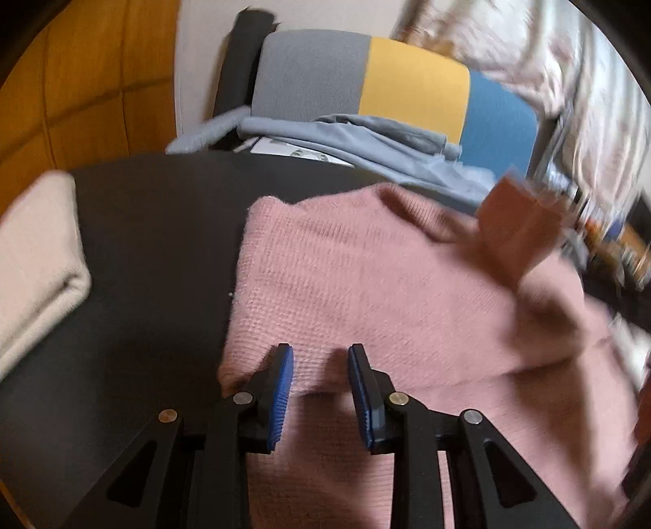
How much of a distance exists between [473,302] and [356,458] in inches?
5.49

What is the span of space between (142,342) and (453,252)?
25.8cm

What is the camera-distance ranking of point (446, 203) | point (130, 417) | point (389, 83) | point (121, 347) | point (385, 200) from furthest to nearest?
point (389, 83) → point (446, 203) → point (385, 200) → point (121, 347) → point (130, 417)

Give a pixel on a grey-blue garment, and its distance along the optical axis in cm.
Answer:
(366,138), 60.6 cm

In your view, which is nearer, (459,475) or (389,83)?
(459,475)

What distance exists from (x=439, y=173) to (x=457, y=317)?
0.616 meters

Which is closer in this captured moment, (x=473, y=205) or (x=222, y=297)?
(x=222, y=297)

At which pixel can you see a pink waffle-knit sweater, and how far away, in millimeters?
[366, 285], 164 millimeters

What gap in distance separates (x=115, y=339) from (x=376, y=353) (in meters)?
0.178

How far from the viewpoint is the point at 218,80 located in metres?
0.811

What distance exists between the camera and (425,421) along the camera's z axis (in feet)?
0.211

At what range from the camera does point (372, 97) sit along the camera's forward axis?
648 mm

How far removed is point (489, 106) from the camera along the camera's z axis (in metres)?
0.590

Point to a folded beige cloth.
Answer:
[37,260]

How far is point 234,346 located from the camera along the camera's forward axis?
0.125 meters

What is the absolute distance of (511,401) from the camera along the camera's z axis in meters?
0.123

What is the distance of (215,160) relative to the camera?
0.331 metres

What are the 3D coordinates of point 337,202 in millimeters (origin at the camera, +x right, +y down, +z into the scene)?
(16, -76, 226)

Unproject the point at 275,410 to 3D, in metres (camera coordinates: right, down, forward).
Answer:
(-0.015, 0.042, 0.075)

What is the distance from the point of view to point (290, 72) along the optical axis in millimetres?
623

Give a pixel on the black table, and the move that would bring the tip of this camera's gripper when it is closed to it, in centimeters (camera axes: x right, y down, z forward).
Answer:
[154, 228], offset (-17.1, -9.3, 8.4)
